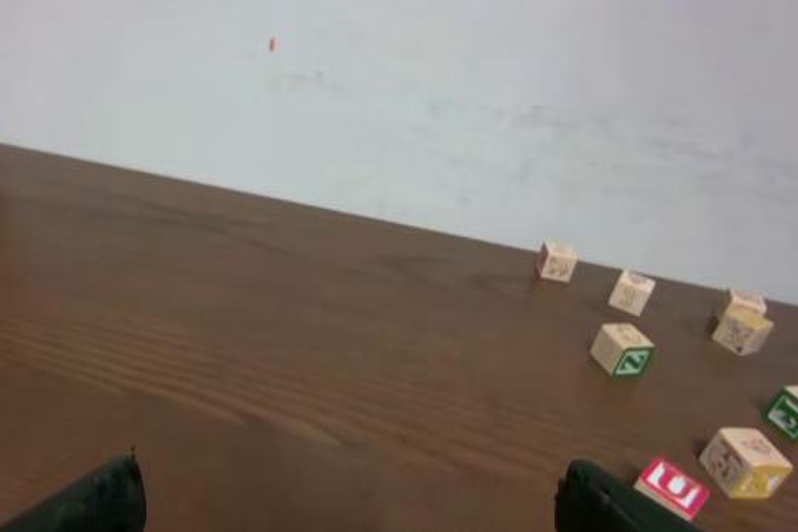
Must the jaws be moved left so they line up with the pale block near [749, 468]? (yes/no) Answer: No
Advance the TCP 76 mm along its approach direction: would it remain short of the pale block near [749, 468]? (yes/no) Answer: Yes
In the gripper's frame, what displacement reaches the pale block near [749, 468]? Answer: Right 237 mm / down 159 mm / forward 169 mm
